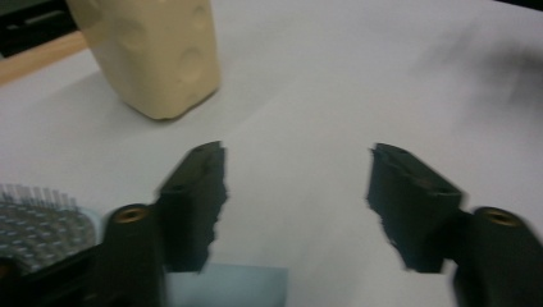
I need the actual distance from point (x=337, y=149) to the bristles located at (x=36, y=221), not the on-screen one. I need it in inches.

8.2

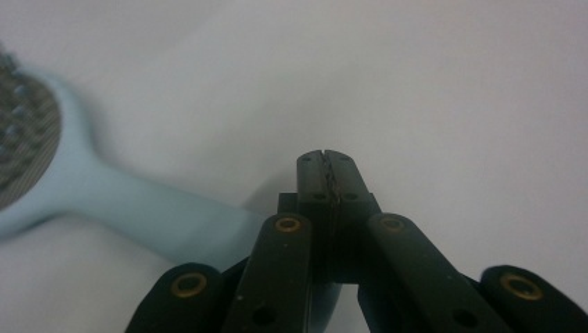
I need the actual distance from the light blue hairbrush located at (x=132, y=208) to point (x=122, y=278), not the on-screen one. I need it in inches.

1.0

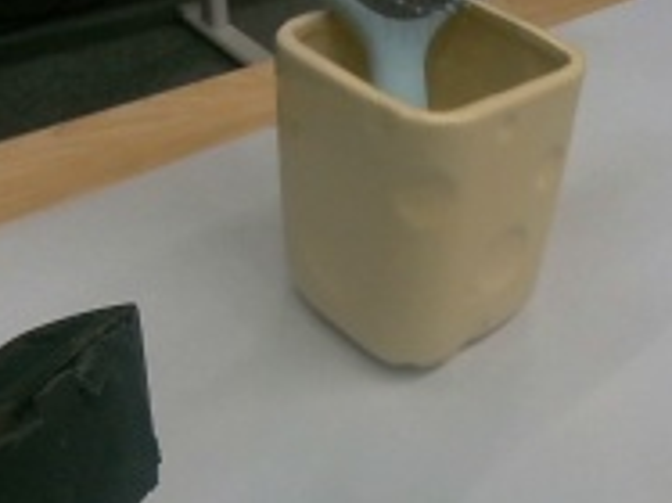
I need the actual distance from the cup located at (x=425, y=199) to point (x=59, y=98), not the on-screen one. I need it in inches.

62.5

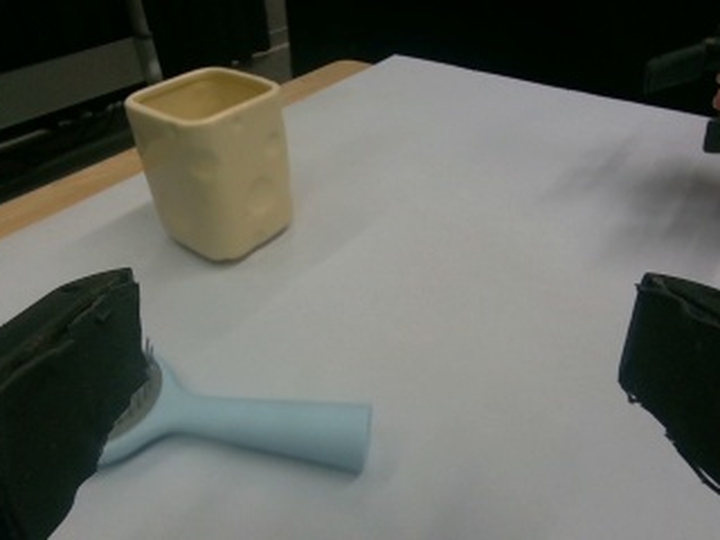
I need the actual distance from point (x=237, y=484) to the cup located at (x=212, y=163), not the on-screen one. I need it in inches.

7.3

